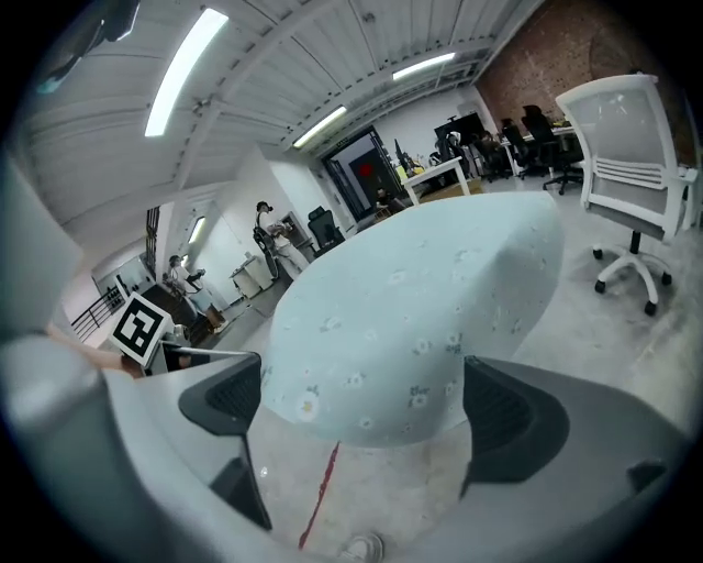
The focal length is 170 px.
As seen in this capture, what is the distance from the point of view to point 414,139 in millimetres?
3555

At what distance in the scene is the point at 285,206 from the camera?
116.72 inches

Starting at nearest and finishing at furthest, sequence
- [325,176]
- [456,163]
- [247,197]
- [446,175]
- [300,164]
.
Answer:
1. [456,163]
2. [446,175]
3. [247,197]
4. [300,164]
5. [325,176]

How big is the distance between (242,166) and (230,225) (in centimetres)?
158.4

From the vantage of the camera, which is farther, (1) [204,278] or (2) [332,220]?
(1) [204,278]

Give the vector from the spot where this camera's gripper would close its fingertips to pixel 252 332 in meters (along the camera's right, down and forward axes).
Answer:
(-1.912, 0.915, 2.628)

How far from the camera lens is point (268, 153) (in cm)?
264.7

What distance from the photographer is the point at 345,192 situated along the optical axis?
5.12 meters

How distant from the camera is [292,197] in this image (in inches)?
117.51

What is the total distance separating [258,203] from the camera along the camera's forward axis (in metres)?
2.47

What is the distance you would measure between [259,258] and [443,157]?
14.020 ft

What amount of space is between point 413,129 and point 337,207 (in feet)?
10.09

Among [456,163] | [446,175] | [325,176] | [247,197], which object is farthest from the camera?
[325,176]

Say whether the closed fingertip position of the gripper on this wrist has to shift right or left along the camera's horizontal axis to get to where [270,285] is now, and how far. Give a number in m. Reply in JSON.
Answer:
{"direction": "left", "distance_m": 2.075}

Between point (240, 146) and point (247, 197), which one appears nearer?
point (240, 146)

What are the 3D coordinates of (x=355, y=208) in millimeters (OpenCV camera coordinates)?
(1, -2439, 5358)

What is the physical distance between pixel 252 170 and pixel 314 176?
66.61 inches

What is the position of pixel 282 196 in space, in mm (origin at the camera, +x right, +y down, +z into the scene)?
(-1399, -1628, 2867)

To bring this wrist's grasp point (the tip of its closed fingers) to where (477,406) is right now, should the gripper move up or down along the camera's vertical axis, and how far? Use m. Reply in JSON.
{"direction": "down", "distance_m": 0.046}

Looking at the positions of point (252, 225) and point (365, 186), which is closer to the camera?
point (252, 225)

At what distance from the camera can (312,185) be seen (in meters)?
3.74

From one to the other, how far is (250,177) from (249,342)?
319.8 cm

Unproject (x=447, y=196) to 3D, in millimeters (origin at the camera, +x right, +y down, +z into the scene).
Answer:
(955, -873, 1489)

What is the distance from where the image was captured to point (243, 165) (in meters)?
2.67

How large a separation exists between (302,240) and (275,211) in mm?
868

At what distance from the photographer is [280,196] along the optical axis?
113.34 inches

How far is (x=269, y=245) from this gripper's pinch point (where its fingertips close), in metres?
2.81
